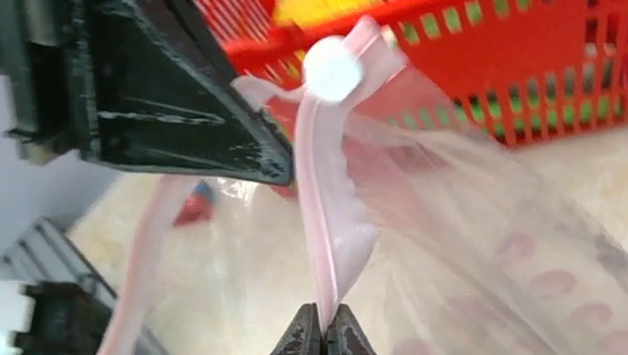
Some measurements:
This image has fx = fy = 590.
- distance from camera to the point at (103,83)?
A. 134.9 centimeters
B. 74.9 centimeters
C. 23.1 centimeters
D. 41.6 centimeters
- C.
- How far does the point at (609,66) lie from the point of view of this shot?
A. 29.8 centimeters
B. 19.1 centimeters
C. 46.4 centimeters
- C.
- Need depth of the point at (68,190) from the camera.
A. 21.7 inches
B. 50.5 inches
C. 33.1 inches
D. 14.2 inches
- C.
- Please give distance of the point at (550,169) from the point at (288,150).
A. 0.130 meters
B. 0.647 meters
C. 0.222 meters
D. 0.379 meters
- D.
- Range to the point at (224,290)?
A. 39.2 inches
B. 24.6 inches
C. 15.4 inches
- B.
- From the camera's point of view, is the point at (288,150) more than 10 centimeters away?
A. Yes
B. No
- A.
